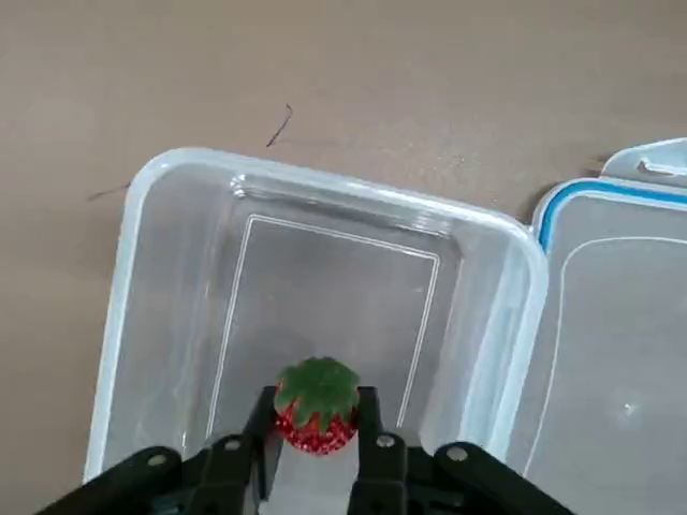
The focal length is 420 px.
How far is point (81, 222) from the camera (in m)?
0.192
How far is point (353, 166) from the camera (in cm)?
18.3
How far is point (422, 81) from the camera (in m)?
0.177
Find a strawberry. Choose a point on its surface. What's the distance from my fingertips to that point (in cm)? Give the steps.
Where the fingertips would meet: at (322, 404), depth ≈ 15.6 cm
Strawberry: at (316, 399), depth ≈ 13.9 cm
Forward = object depth − fingertip depth = 13.9 − 15.6 = -1.7 cm
Right of the fingertips ≈ -0.1 cm
Down from the fingertips ≈ -0.8 cm
Straight-line distance = √(forward² + right² + down²) = √((-1.7)² + (-0.1)² + (-0.8)²) = 1.9 cm
